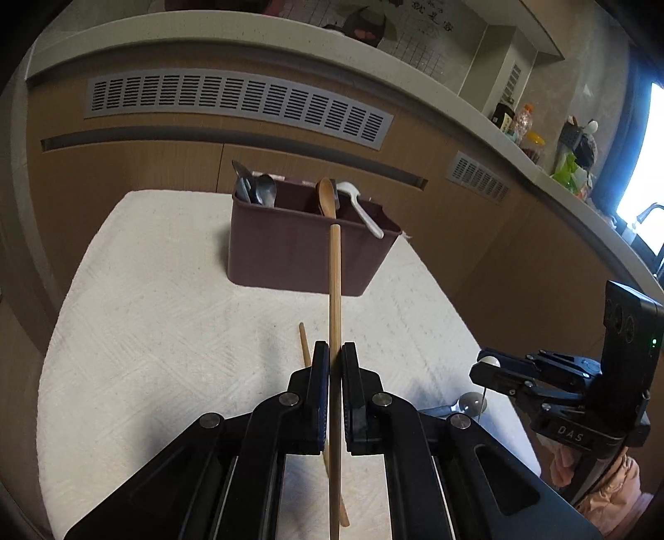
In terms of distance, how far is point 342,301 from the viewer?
32.4 cm

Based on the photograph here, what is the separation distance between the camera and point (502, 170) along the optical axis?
0.559m

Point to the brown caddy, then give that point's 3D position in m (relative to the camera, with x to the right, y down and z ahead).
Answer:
(307, 254), at (-0.027, -0.029, 0.271)

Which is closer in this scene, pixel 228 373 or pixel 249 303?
pixel 228 373

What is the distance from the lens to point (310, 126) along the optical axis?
391 mm

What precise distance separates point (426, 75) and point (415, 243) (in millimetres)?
438

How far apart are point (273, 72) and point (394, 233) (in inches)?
13.08

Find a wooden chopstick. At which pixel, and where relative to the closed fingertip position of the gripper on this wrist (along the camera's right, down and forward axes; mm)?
(334, 291), offset (1, -29, 0)

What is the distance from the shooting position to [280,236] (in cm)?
24.7

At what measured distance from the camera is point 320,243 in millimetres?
264

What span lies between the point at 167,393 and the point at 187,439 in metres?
0.151

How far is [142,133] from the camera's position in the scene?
0.979ft

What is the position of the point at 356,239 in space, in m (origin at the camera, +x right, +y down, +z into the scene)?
(0.025, -0.044, 0.269)

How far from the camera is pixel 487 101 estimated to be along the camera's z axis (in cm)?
73.2

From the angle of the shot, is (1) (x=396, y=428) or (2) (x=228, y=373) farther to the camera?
(2) (x=228, y=373)

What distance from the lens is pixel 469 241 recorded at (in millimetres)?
728

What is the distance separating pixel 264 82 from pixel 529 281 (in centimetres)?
87.7

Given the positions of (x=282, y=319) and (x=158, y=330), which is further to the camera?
(x=282, y=319)

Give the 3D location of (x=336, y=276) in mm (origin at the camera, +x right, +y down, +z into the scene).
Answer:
(2, -2, 132)
